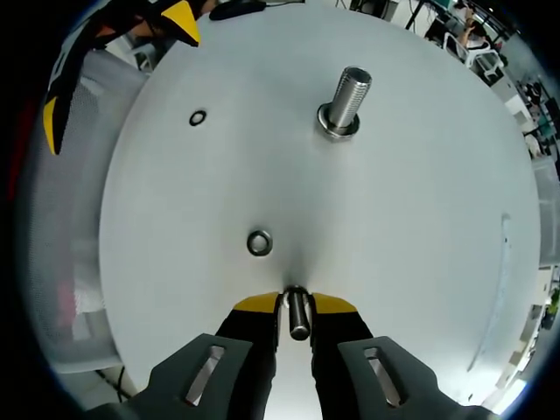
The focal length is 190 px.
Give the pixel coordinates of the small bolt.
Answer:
(297, 319)

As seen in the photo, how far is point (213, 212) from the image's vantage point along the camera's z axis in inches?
5.45

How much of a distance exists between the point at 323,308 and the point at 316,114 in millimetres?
153

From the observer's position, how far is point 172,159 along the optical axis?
145 mm

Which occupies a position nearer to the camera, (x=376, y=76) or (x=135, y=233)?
(x=135, y=233)

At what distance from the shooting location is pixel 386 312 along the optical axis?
127 millimetres

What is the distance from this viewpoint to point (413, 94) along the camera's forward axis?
6.20 inches

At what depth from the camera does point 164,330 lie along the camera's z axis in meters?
0.124

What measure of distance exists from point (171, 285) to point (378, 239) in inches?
7.00

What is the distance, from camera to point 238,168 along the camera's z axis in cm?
14.3

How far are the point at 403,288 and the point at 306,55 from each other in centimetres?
26.9

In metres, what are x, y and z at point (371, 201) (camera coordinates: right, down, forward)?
(0.069, -0.010, 0.139)

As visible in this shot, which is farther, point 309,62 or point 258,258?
point 309,62

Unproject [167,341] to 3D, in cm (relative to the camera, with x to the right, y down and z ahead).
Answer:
(-11.7, 12.6, 12.3)

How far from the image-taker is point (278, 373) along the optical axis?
12.0 cm

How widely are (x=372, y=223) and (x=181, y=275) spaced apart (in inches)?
6.37

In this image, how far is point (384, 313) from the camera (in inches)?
4.99
